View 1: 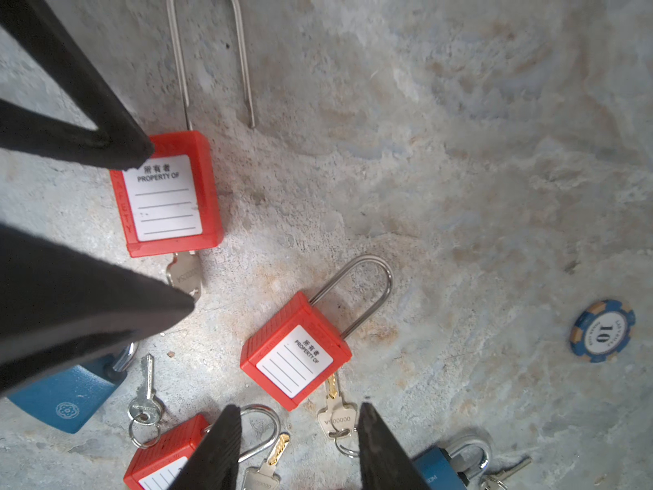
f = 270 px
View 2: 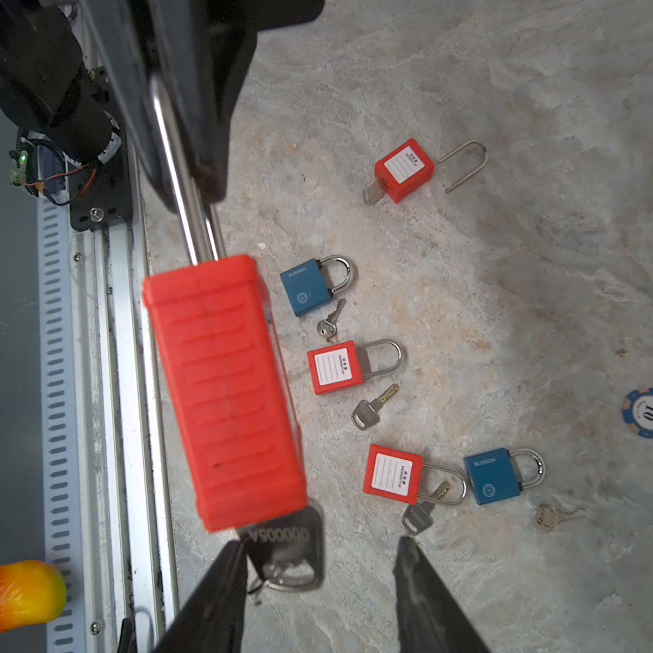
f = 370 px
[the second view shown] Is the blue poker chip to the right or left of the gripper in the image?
right
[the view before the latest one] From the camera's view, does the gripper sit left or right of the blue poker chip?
left
